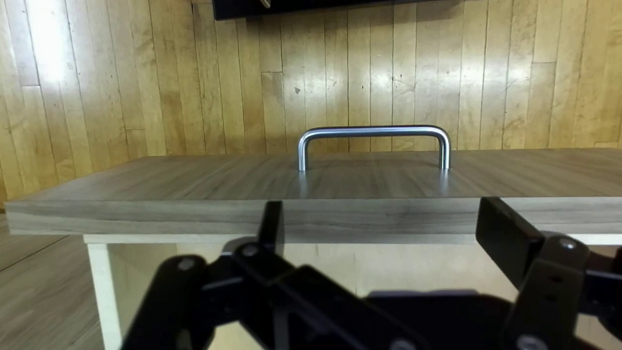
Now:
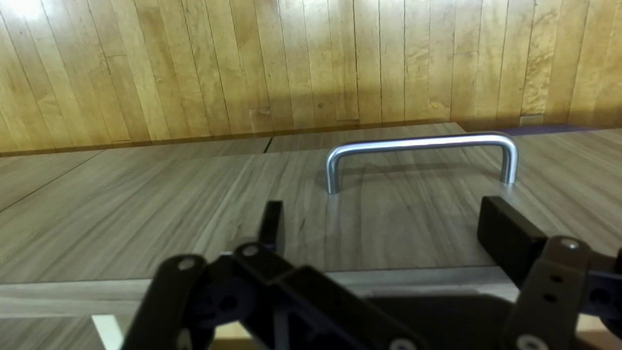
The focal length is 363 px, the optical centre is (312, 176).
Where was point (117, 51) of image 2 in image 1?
[137, 125]
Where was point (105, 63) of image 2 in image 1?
[124, 135]
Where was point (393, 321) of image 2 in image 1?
on the gripper
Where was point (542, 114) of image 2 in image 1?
hidden
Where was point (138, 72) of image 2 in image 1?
[152, 144]
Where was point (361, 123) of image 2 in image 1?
hidden
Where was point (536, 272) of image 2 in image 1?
on the gripper
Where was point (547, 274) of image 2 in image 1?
on the gripper
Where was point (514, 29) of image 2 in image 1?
[488, 131]
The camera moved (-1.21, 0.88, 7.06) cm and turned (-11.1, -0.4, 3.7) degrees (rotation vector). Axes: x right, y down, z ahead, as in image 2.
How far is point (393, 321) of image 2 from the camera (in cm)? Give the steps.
In image 1: it moves with the camera, so can't triangulate
Depth by eye ≈ 7.8 cm
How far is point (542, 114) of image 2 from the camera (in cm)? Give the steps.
In image 1: hidden, so can't triangulate
Depth by eye ≈ 92.0 cm
